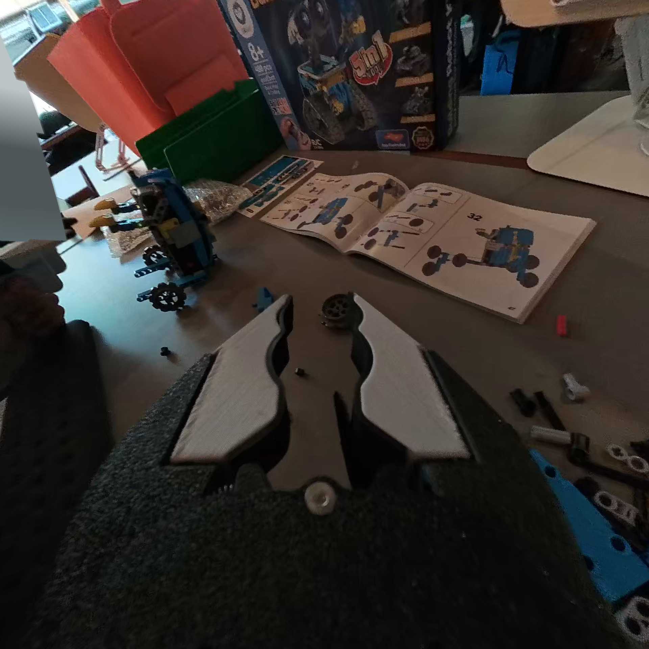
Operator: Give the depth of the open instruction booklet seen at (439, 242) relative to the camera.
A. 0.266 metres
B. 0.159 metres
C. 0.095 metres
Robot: A
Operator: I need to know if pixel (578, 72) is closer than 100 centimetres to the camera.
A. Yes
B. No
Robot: B
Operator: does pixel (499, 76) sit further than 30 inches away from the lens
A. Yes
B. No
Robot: A
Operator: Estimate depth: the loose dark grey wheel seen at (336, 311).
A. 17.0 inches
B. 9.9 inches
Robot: B
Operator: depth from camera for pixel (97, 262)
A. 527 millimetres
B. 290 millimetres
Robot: A
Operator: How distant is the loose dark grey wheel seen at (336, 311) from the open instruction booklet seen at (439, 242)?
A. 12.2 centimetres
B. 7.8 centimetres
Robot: A
